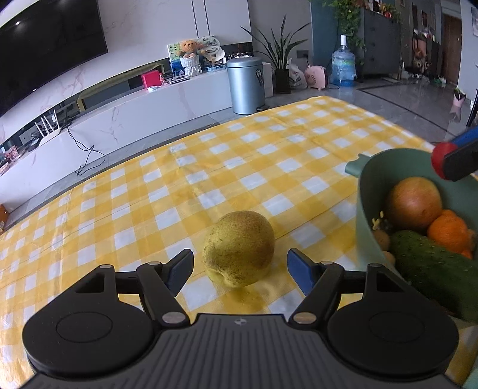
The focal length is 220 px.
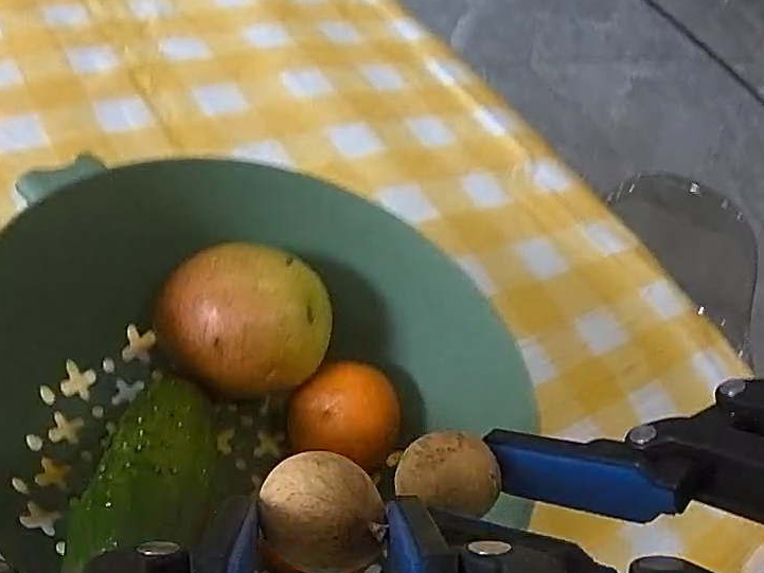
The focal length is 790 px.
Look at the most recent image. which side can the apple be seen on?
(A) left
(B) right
A

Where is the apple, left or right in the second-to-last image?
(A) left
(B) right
B

